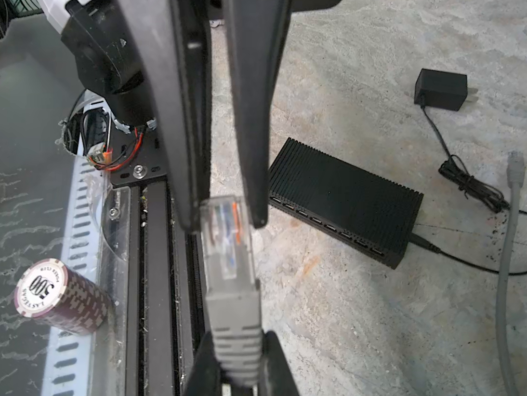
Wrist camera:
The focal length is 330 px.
Q1. Is the claim 'the thin black lead is not on the left side of the photo' correct?
A1. Yes

Q2. With view-space z negative in front of the camera, would the grey-booted network plug or the thin black lead have a z of greater magnitude? Answer the thin black lead or the grey-booted network plug.
A2. The thin black lead

Q3. Pushing the grey-booted network plug in a straight line until it touches the thin black lead: which way does the grey-booted network plug travel in the camera's view, right or left?
A3. Right

Q4. When painting this scene from back to front, would the thin black lead be painted after the grey-booted network plug?
A4. No

